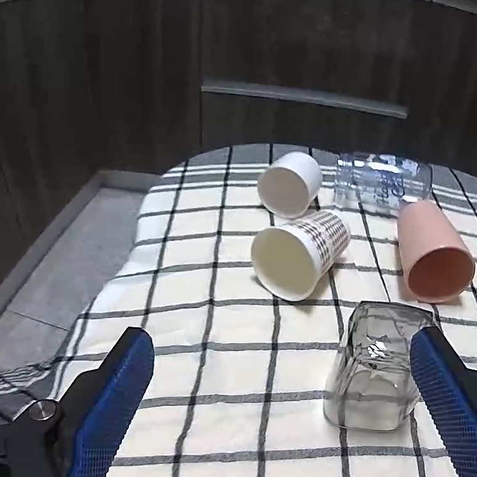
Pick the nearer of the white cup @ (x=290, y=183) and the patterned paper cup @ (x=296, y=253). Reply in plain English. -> Checking the white cup @ (x=290, y=183) against the patterned paper cup @ (x=296, y=253), the one with less depth is the patterned paper cup.
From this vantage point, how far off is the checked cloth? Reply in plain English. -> Relative to the camera, the checked cloth sits at a depth of 23.6 cm.
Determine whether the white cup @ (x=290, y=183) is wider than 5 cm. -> Yes
